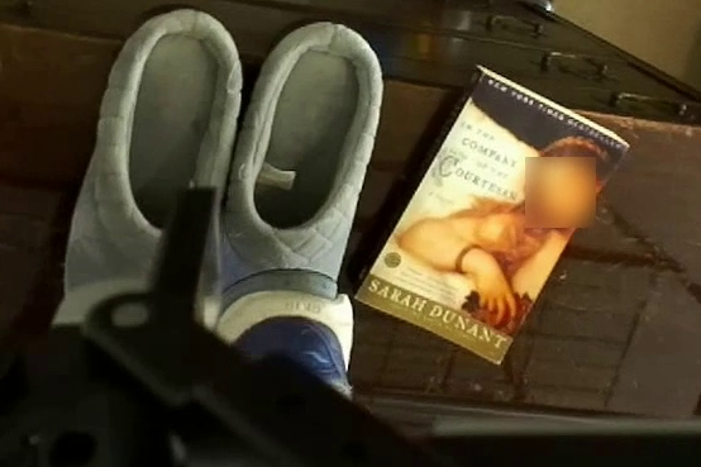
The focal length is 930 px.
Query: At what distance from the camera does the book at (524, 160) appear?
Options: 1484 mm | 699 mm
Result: 699 mm
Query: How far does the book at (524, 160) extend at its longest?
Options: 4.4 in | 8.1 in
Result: 8.1 in
